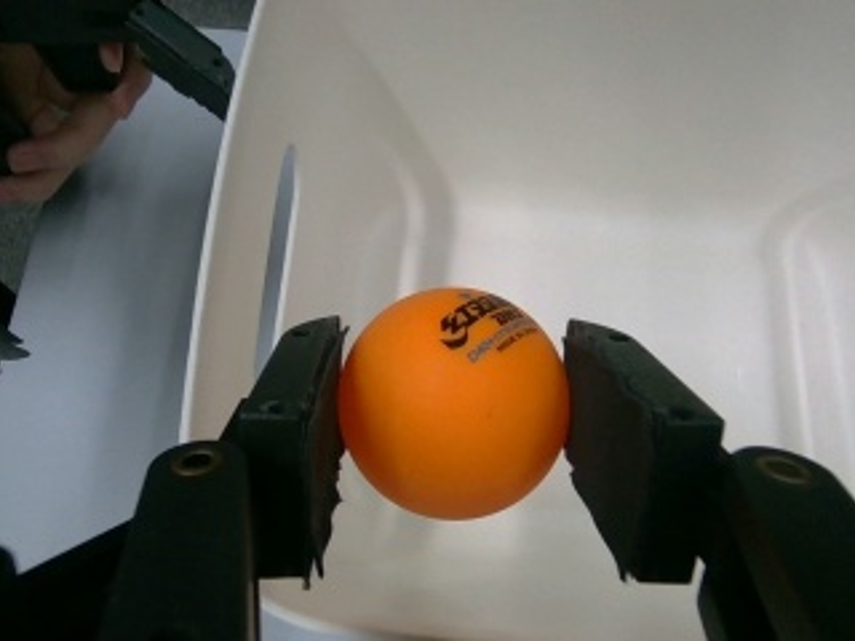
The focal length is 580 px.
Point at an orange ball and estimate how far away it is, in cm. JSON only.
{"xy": [452, 404], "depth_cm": 7.3}
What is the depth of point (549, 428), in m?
0.079
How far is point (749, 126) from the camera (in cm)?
23.2
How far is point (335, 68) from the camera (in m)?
0.193
